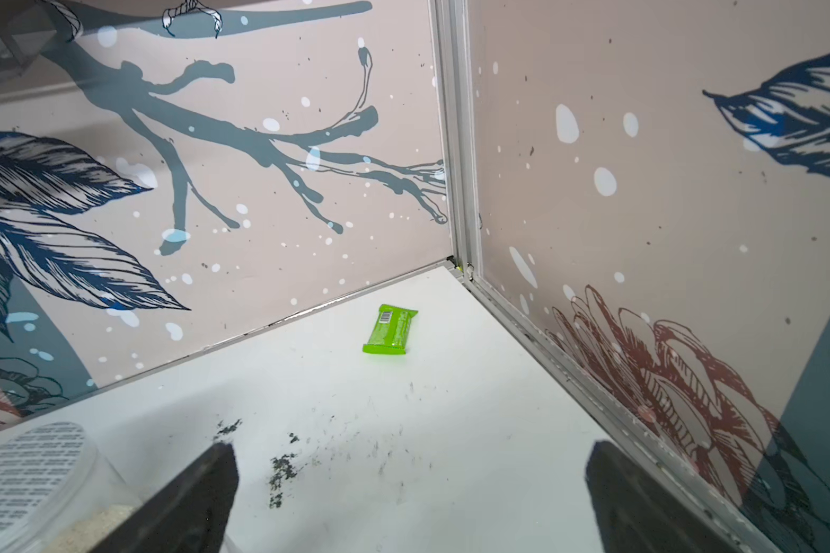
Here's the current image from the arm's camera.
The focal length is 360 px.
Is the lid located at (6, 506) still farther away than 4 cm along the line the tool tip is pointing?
Yes.
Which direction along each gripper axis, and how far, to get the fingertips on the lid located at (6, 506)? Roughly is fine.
24 cm to the left, 13 cm down and 6 cm forward.
